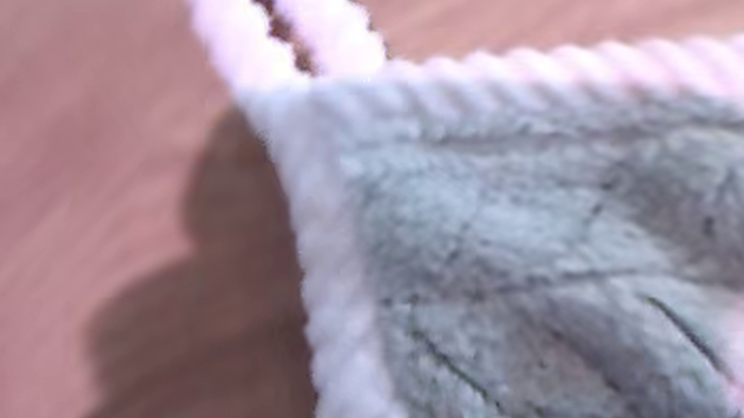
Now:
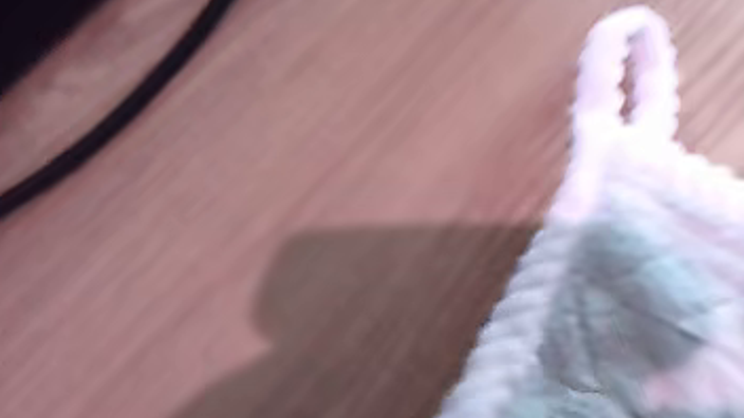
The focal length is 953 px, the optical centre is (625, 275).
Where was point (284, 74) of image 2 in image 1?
out of view
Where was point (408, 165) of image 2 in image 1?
out of view
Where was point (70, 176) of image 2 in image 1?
out of view
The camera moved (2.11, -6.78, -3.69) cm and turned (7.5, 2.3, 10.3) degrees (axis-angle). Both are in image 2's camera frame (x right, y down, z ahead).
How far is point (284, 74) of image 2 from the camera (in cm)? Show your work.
Match in image 1: out of view, so can't triangulate
Depth by eye ≈ 23.2 cm
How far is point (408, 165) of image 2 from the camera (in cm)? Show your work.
Match in image 1: out of view, so can't triangulate
Depth by eye ≈ 22.1 cm
